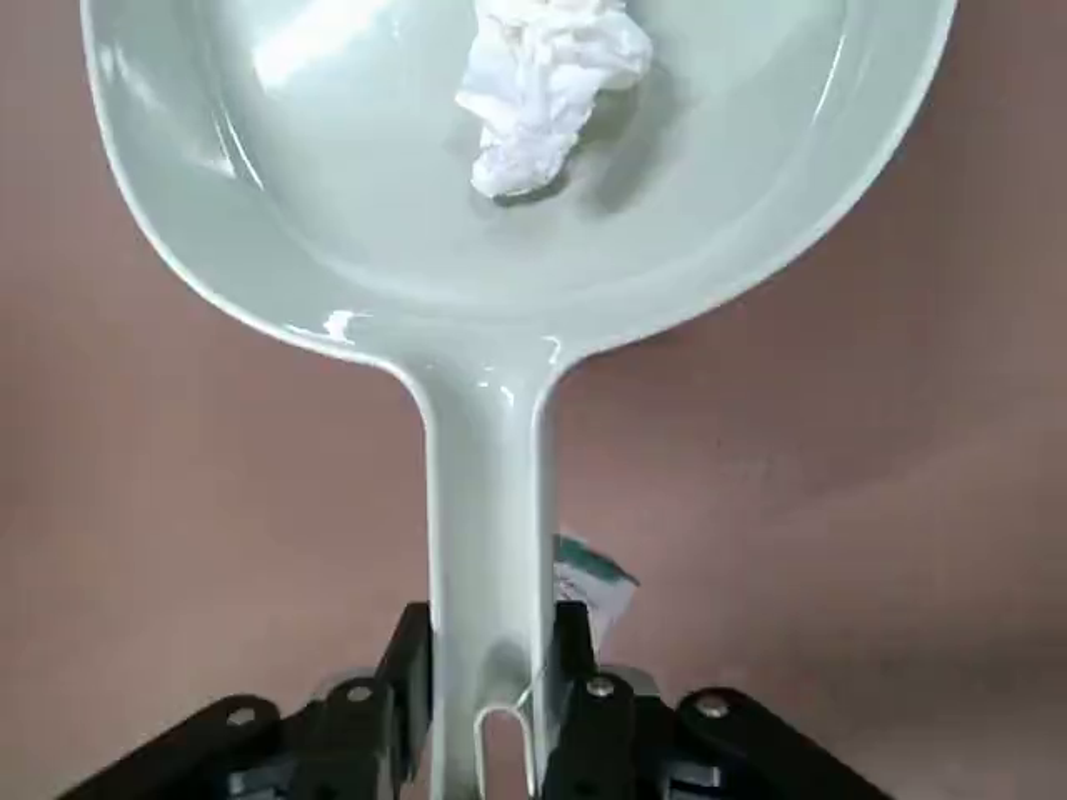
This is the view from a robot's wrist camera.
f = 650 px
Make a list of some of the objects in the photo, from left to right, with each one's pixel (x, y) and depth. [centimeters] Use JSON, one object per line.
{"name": "crumpled white paper", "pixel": [534, 75], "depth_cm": 19.8}
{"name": "white and green packet", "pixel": [582, 574], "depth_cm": 32.2}

